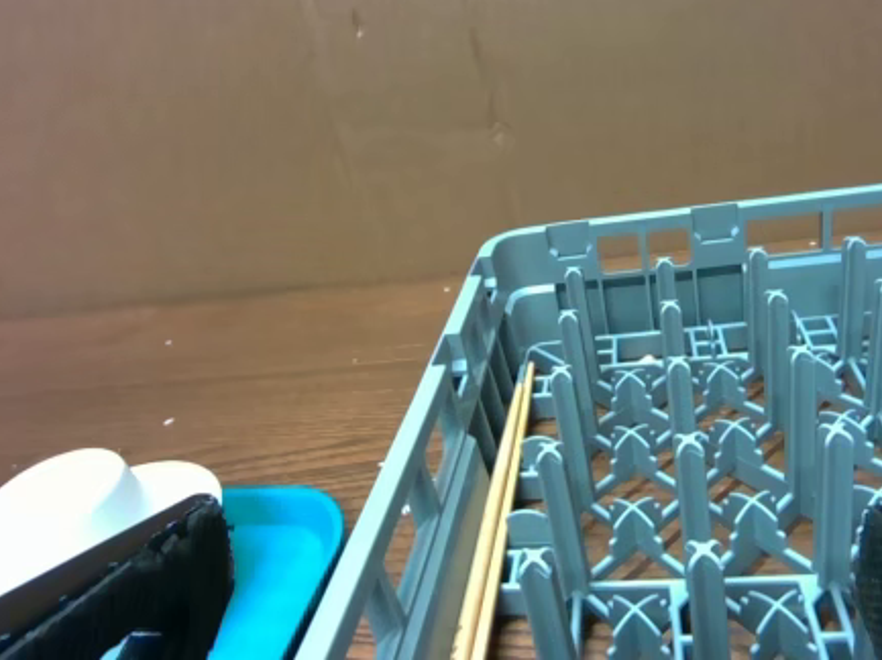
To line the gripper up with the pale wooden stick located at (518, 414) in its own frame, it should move 0.015 meters left and 0.150 meters down.
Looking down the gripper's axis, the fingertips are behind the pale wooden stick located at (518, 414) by 0.243 meters.
